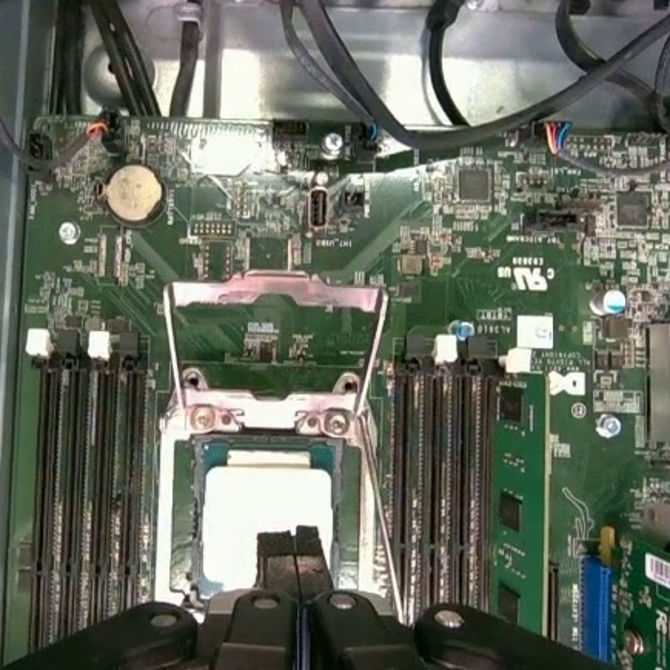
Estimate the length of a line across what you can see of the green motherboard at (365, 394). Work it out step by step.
Actual span ≈ 22.5 cm
Opposite edges: (18, 388), (653, 399)
Span in pixels = √((653 − 18)² + (399 − 388)²) = 635 px
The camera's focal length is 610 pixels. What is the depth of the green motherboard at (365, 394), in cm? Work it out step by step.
Distance from the camera = focal length × actual span / span in pixels = 610 × 22.5 / 635 = 21.6 cm
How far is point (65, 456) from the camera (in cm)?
21.5
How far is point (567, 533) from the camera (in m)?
0.21
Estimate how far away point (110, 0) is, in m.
0.23
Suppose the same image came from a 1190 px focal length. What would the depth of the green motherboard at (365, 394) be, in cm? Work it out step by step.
Distance from the camera = focal length × actual span / span in pixels = 1190 × 22.5 / 635 = 42.2 cm
